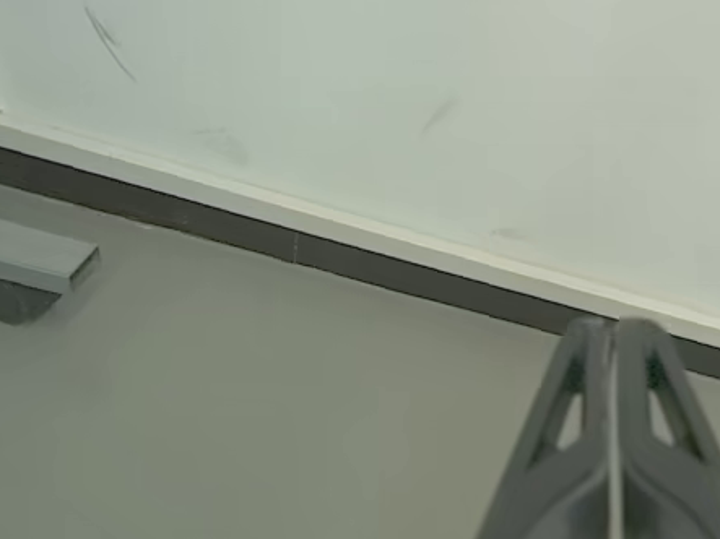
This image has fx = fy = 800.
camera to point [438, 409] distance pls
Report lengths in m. Somewhere near 0.686 m.
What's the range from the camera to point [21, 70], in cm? Roughly 75.6 cm.
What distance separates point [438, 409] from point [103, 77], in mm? Roughly 390 mm.
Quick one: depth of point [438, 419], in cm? Looks like 67.8 cm.
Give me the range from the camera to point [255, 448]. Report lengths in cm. Roughly 64.7 cm.
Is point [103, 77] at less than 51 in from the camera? yes
